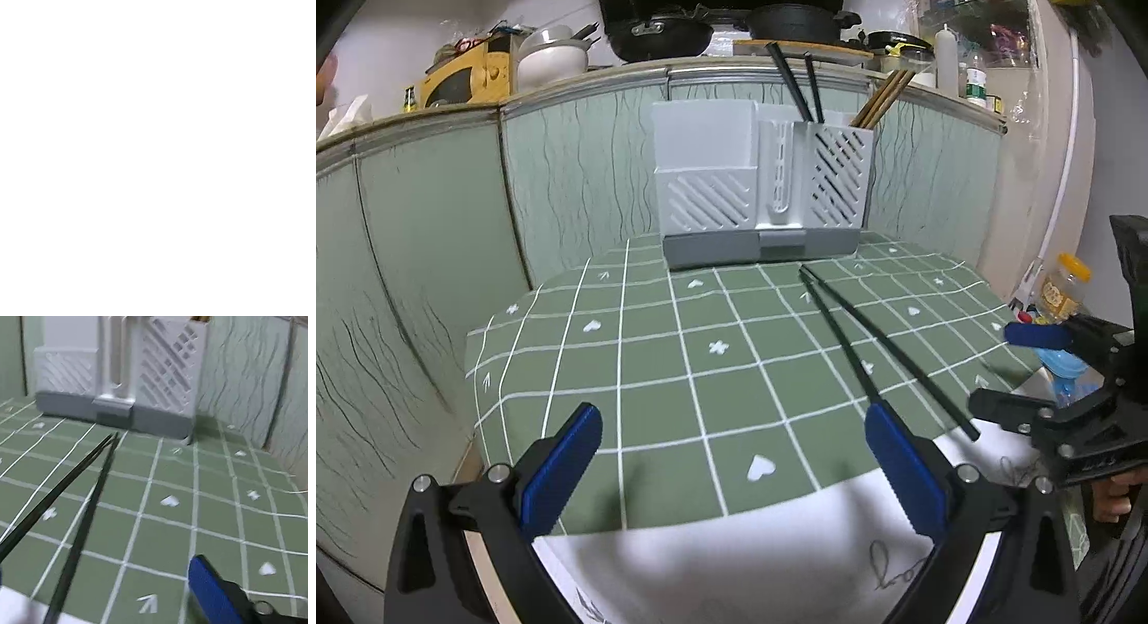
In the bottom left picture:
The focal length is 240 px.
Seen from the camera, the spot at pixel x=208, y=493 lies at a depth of two hundred forty-six millimetres.
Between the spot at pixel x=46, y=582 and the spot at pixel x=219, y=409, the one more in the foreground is the spot at pixel x=46, y=582.
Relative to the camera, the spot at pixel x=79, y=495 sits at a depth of two hundred six millimetres.
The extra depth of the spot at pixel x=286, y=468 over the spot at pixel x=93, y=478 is three hundred eighty millimetres.
